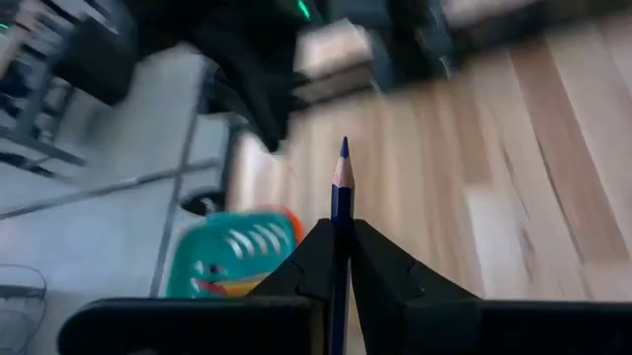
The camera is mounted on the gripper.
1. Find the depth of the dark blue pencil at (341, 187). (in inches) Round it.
4
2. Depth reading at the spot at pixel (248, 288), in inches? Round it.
19
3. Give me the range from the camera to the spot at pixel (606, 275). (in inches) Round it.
12
